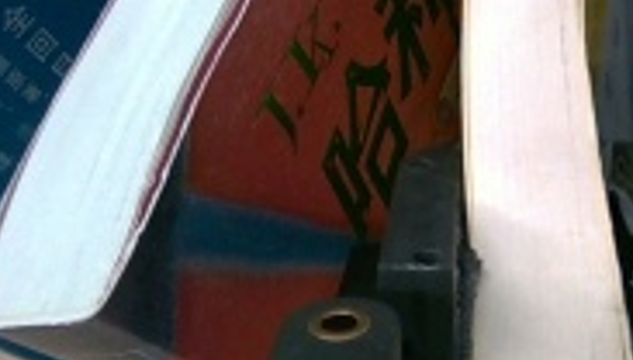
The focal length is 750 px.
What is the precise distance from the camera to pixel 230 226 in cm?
8.2

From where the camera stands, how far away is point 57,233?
8.0 centimetres

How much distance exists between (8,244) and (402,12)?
0.055 m

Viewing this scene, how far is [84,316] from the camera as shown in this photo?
73 millimetres

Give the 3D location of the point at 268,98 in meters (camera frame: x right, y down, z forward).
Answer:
(-0.005, -0.010, 0.092)

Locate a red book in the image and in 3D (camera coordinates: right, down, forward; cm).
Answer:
[347, 67], at (0.5, -1.6, 10.6)

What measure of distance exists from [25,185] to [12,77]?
5.7cm

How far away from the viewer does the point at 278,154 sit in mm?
95

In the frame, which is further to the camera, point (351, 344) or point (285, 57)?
point (285, 57)

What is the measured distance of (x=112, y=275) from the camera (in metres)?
0.075

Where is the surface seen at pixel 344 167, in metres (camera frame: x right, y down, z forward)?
(0.004, -0.002, 0.093)

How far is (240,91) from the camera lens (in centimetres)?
8.8

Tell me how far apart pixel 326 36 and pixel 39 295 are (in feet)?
0.154

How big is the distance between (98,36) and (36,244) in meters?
0.026

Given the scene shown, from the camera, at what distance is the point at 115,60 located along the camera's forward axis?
0.294 feet

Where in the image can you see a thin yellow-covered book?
(537,1)

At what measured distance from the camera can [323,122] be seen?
0.095 meters

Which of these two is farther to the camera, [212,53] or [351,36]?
[351,36]

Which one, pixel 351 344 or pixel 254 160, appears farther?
pixel 254 160
